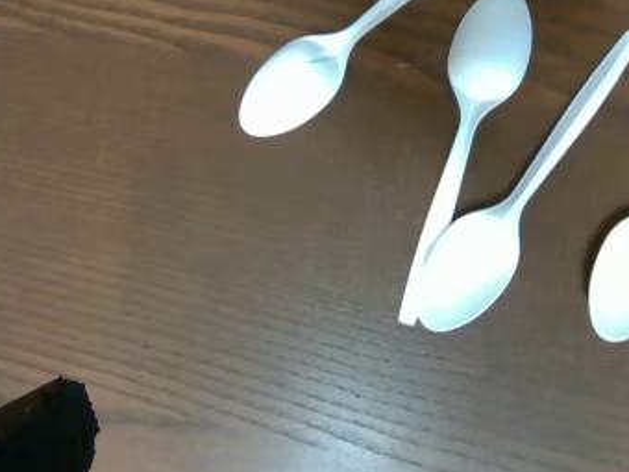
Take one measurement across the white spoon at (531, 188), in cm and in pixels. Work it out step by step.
Actual size ≈ 14.5 cm
Opposite edges: (424, 323), (615, 84)
Size in pixels = √((615 - 424)² + (323 - 84)²) = 306 px
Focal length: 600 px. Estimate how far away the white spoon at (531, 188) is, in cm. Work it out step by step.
Depth = focal length × actual size / size in pixels = 600 × 14.5 / 306 = 28.4 cm
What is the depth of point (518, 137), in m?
0.288
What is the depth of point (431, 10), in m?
0.294
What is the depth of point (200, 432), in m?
0.297
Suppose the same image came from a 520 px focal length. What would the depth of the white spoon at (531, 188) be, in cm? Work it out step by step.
Depth = focal length × actual size / size in pixels = 520 × 14.5 / 306 = 24.6 cm
